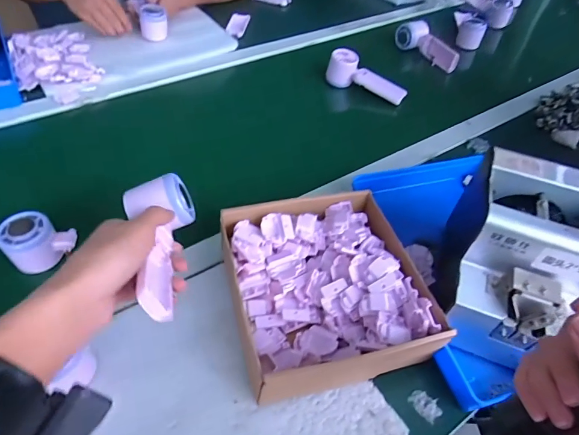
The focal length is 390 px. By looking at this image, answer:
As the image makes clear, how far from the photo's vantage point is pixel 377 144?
803mm

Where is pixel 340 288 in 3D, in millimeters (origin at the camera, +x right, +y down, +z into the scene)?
(55, 77, 423)

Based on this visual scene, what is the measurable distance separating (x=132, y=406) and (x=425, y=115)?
0.911 m

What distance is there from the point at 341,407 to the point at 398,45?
854 millimetres

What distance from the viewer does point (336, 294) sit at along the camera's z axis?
421mm

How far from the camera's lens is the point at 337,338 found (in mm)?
404

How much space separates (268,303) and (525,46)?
1.753 meters

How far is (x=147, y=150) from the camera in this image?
894 millimetres

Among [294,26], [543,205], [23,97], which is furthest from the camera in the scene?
[294,26]

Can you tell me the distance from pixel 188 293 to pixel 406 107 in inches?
32.06

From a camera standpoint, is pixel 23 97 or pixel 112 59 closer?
pixel 23 97

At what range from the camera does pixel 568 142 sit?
700 mm

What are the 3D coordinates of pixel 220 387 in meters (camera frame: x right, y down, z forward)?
(-0.067, 0.166, 0.380)

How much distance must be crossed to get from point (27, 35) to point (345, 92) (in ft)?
2.193

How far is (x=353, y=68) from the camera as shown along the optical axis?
783 millimetres

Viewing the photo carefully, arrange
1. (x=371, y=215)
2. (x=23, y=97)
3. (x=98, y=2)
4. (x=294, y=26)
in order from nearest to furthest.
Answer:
(x=371, y=215) → (x=23, y=97) → (x=98, y=2) → (x=294, y=26)

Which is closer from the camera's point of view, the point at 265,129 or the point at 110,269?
the point at 110,269

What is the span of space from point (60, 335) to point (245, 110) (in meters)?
0.738

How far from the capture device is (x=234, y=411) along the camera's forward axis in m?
0.373

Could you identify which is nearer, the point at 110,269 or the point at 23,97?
the point at 110,269

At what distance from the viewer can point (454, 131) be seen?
2.324 ft

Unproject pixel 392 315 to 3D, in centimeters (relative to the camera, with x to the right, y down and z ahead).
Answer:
(10.5, 10.1, 40.1)

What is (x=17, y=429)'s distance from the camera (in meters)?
0.225
